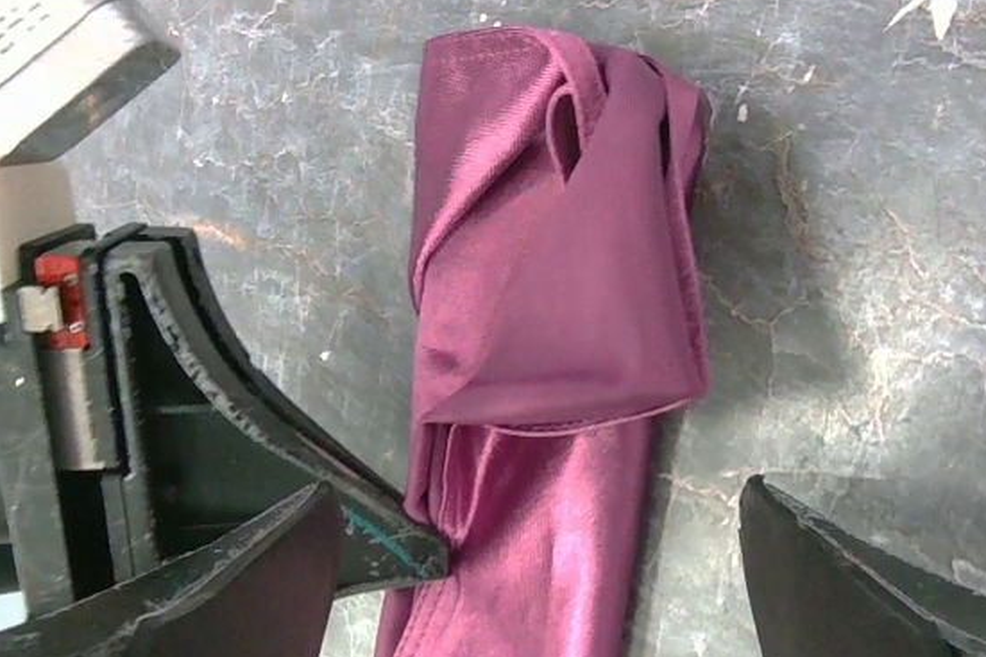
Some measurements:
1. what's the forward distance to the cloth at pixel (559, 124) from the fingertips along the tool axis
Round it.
8 cm
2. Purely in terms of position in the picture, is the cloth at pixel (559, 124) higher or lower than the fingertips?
higher
